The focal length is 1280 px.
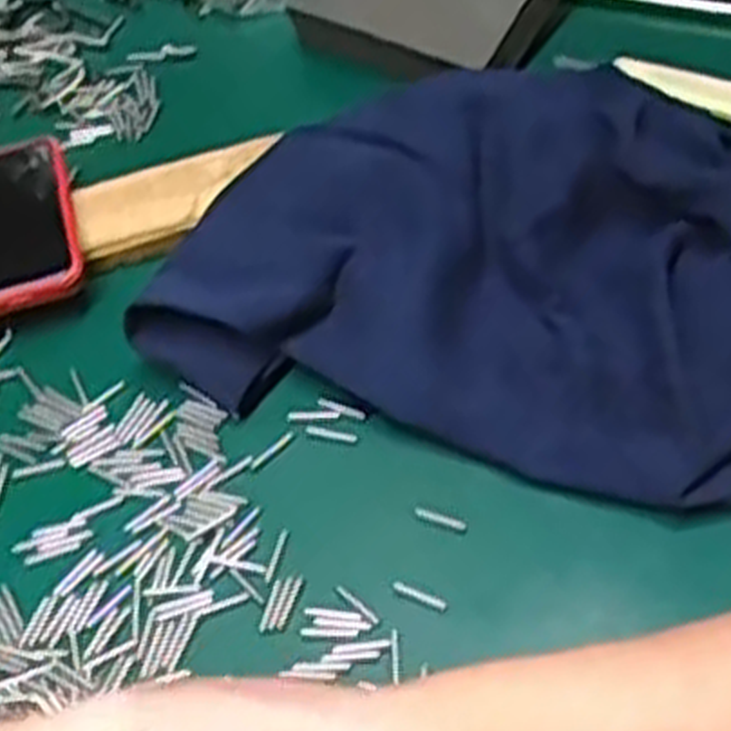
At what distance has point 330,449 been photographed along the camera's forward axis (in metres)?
0.42

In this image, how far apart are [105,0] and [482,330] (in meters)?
0.27

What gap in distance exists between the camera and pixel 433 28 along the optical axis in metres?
0.51

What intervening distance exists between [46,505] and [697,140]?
255 mm

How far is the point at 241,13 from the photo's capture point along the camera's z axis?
56.3 cm

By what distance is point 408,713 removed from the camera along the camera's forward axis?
29.3cm

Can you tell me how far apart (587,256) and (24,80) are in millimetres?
268

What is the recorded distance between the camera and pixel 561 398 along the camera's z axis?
0.41 meters

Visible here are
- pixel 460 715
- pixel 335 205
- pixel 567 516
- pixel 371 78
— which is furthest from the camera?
pixel 371 78

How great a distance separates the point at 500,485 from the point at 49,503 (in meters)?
0.15

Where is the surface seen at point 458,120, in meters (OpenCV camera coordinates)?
(0.034, -0.090, 0.461)

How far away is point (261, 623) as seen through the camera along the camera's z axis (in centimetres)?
38.8

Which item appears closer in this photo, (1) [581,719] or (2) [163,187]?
(1) [581,719]

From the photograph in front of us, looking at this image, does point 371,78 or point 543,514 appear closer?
point 543,514

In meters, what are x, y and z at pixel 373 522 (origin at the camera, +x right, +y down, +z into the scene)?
(0.003, 0.049, 0.405)

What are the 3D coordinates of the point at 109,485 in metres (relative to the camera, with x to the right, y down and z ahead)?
(-0.083, 0.039, 0.427)

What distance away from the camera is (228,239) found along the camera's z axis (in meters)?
0.45

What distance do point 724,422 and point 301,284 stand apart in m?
0.14

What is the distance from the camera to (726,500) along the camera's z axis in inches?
15.26

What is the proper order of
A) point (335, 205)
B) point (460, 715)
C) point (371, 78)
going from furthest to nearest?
point (371, 78) → point (335, 205) → point (460, 715)

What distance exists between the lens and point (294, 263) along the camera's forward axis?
0.44 m

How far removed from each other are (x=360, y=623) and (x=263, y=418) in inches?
3.25

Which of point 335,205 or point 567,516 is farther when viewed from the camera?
point 335,205
